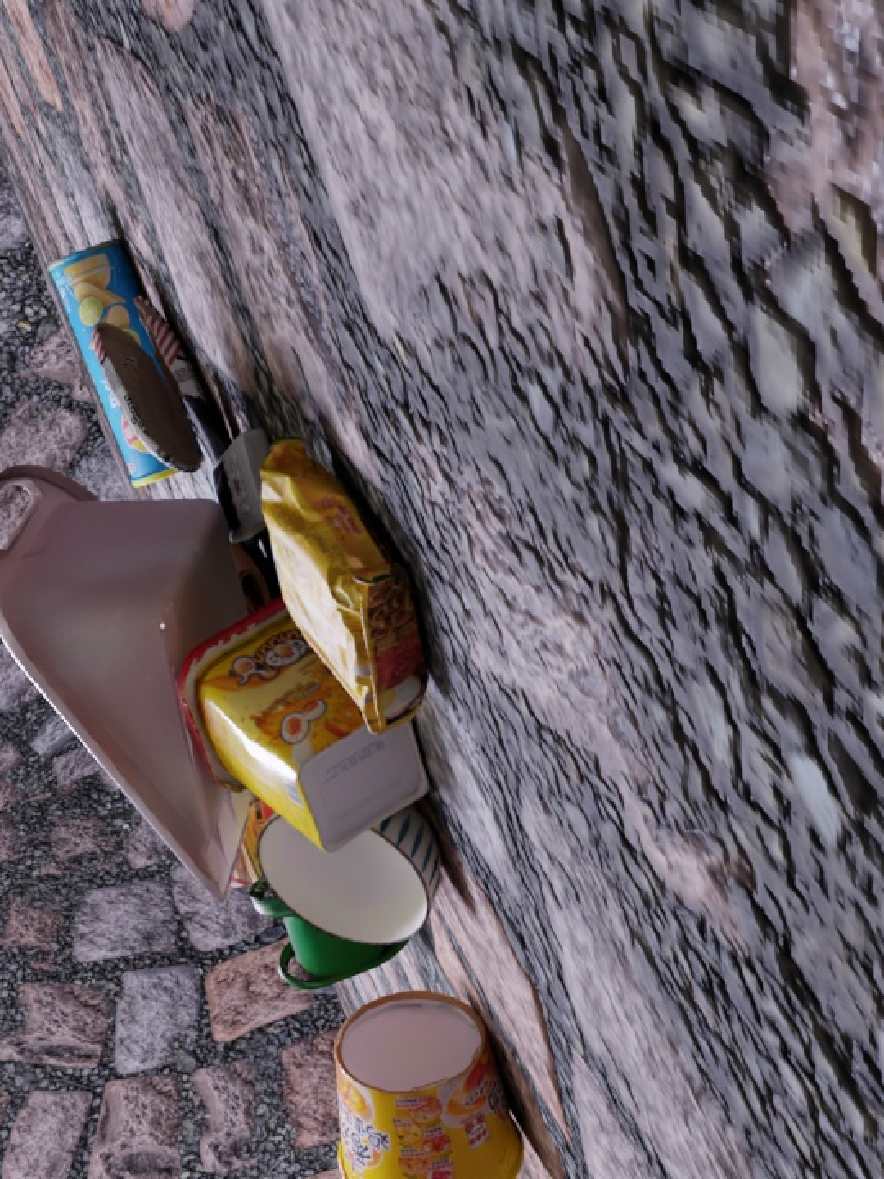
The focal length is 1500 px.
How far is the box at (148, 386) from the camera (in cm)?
119.1
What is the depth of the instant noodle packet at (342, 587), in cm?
75.2
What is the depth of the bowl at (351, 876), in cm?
95.3
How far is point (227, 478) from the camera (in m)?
1.102
